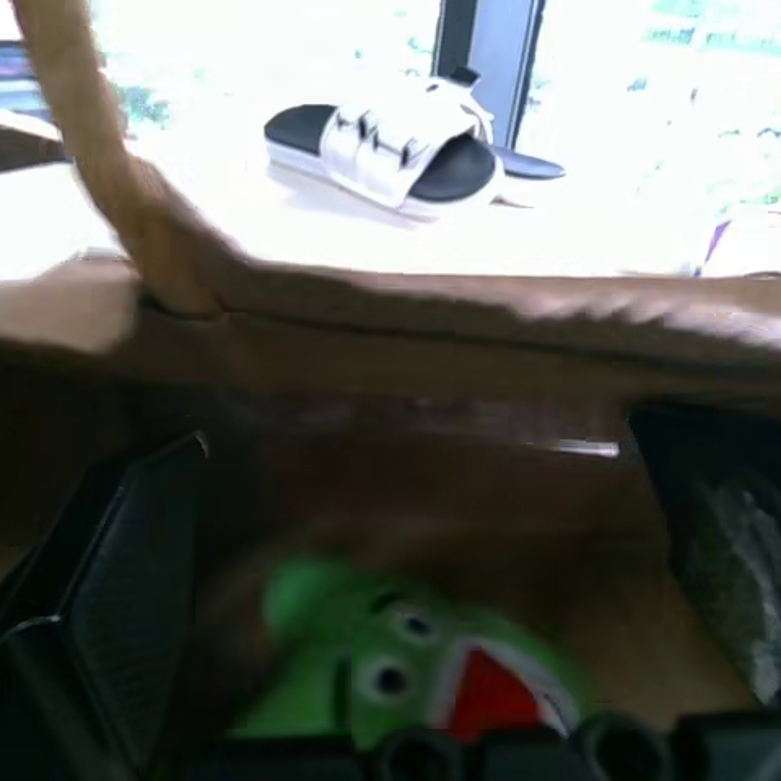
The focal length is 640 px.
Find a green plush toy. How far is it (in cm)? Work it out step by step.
Position in the image: (386, 658)
Endpoints: (278, 648), (575, 675)
Size in pixels = √((575 − 278)² + (675 − 648)²) = 298 px
True size ≈ 5.5 cm
Distance from the camera = focal length × true size ÷ size in pixels = 640 × 5.5 ÷ 298 = 11.8 cm
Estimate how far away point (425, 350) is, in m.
0.075
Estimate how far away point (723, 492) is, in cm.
8.0
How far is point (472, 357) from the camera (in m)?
0.076
